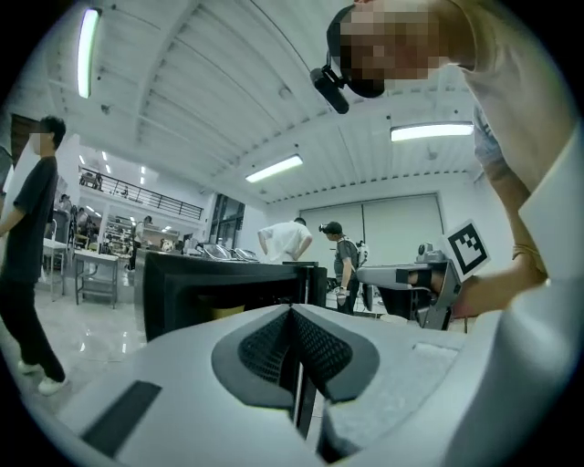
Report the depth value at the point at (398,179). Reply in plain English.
8.2 feet.

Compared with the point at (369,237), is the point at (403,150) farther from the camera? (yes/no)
no

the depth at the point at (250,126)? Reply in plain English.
I'd estimate 5.5 feet.

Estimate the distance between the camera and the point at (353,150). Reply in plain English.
It's 6.6 feet away.

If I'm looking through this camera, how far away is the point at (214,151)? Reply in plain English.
That's 7.0 feet.

